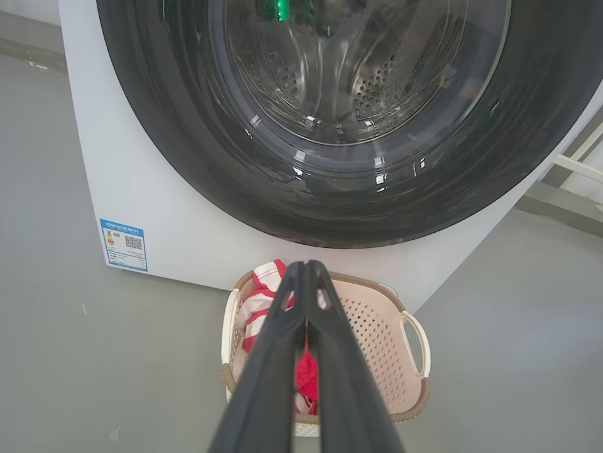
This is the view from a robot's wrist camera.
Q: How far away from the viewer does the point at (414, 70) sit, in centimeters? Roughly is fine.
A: About 35 centimeters from the camera.
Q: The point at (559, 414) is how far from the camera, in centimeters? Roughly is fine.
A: 60 centimeters from the camera.
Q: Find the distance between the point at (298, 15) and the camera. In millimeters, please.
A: Roughly 328 millimeters.
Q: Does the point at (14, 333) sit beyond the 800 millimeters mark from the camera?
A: Nope.
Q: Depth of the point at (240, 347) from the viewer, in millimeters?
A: It's about 441 millimeters away.
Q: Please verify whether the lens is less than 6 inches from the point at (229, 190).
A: Nope.
